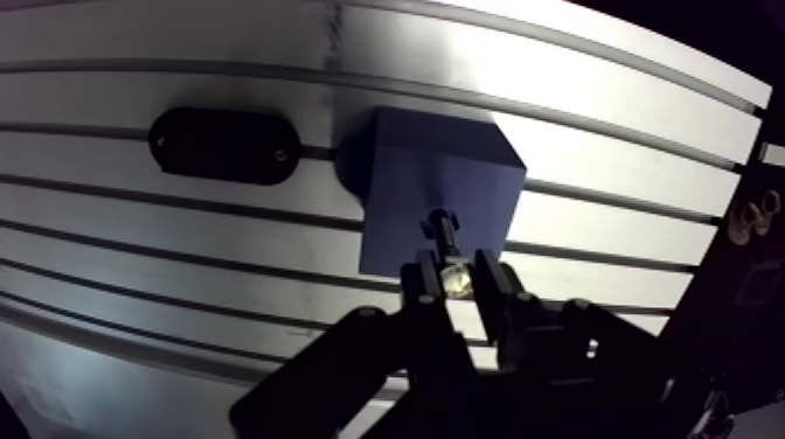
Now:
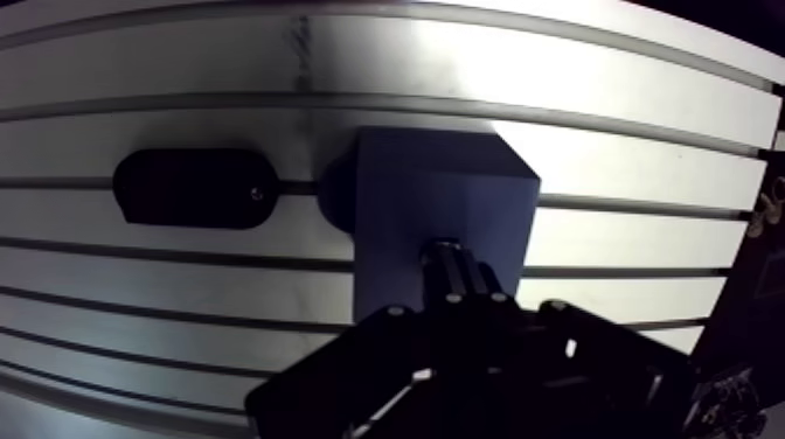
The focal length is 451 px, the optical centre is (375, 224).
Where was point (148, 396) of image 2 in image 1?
[155, 333]
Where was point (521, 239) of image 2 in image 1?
[506, 219]
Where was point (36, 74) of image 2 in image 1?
[81, 30]
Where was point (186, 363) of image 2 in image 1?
[195, 304]
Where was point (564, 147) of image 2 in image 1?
[554, 141]
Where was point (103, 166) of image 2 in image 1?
[140, 119]
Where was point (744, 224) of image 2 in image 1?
[714, 229]
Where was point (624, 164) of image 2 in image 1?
[606, 161]
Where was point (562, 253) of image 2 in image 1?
[543, 233]
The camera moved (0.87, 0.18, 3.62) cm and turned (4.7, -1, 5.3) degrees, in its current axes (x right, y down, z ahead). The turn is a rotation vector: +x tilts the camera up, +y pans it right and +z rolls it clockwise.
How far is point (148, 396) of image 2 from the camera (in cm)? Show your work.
Match in image 1: (155, 333)
Lens distortion: too large to triangulate
Estimated depth ≈ 33.6 cm
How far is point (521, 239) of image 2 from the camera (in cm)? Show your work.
Match in image 1: (506, 219)
Lens distortion: small
Without the rotation = (506, 219) rotated by (-4.7, 1, -5.3) degrees = (515, 244)
Disparity in x = 515 - 521 = -6 px, too small to triangulate
Estimated depth ≈ 18.3 cm
